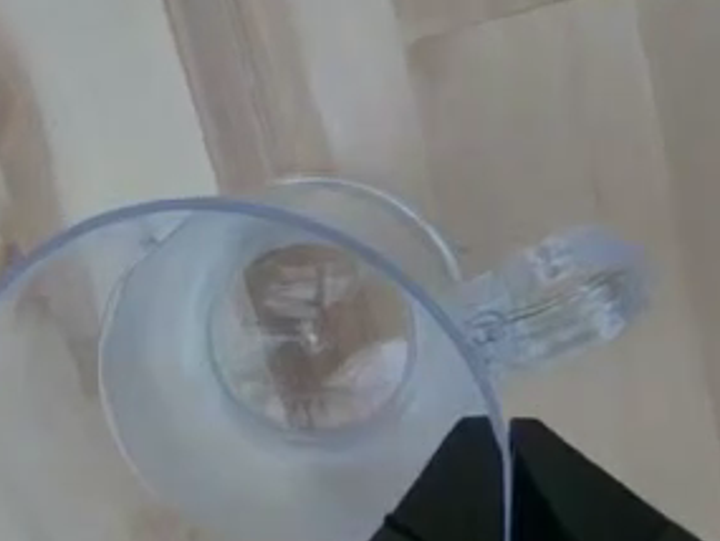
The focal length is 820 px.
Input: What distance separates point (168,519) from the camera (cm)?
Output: I'd say 20.1 centimetres.
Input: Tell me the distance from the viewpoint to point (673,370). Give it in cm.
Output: The depth is 17.7 centimetres.
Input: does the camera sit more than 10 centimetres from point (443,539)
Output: no
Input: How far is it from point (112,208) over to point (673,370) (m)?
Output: Close to 0.130 metres.
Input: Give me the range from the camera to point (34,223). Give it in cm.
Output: Maybe 19.2 centimetres.
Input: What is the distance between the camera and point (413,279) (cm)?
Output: Maybe 17.4 centimetres.
